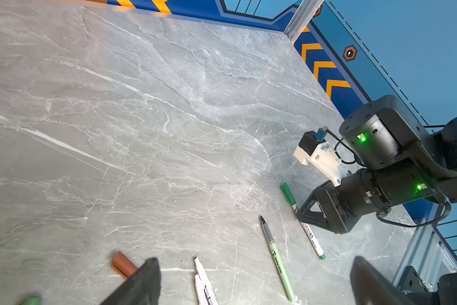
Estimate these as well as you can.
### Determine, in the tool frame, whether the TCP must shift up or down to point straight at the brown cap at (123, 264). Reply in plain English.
To aim directly at the brown cap at (123, 264), the end effector must shift, in its own frame, down.

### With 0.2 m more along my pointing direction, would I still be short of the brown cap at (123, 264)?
No

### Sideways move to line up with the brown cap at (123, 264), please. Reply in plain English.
The left/right gap between the gripper fingers and the brown cap at (123, 264) measures 0.145 m left.

